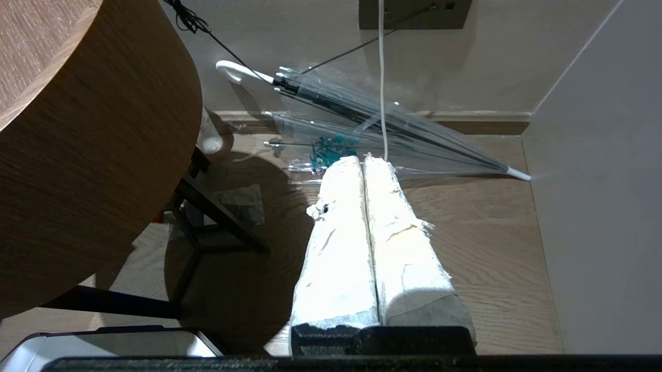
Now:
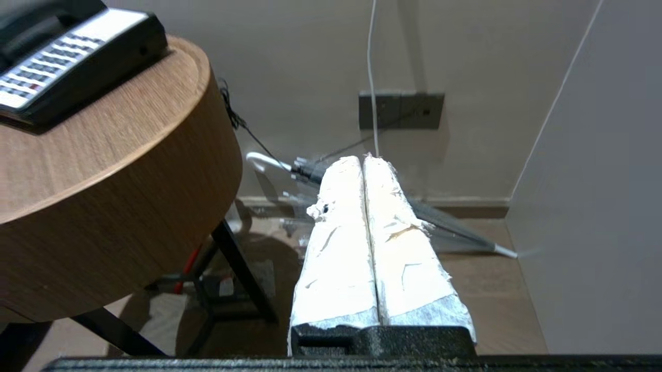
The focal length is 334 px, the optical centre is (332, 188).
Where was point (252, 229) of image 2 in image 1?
[234, 147]
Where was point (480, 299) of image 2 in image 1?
[484, 226]
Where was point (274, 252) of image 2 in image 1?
[261, 175]
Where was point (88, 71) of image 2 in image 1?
out of view
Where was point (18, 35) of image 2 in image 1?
out of view
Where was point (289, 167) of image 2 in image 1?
[271, 79]
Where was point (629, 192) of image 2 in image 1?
out of view
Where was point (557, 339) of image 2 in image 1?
[562, 272]
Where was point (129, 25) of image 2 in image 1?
out of view
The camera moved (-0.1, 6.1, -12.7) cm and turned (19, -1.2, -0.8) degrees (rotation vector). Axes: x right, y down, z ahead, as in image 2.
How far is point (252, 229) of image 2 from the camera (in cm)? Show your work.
Match in image 1: (234, 147)
Lens distortion: small
Without the rotation = (234, 147) rotated by (-19, 1.2, 0.8) degrees = (240, 258)
Shift in y = 258 - 229 = 29 px
Pixels from centre = 258 - 188 = 70 px
Depth = (focal length * move down - pixels from centre * move ahead) / shift = (334 * 6.1 - 70 * (-12.7)) / 29 = (2037.4 - (-889)) / 29 = 2926.4 / 29 = 100.9 cm
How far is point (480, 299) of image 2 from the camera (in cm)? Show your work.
Match in image 1: (484, 226)
Lens distortion: small
Without the rotation = (484, 226) rotated by (-19, 1.2, 0.8) degrees = (507, 351)
Shift in y = 351 - 299 = 52 px
Pixels from centre = 351 - 188 = 163 px
Depth = (focal length * move down - pixels from centre * move ahead) / shift = (334 * 6.1 - 163 * (-12.7)) / 52 = (2037.4 - (-2070.1)) / 52 = 4107.5 / 52 = 79.0 cm
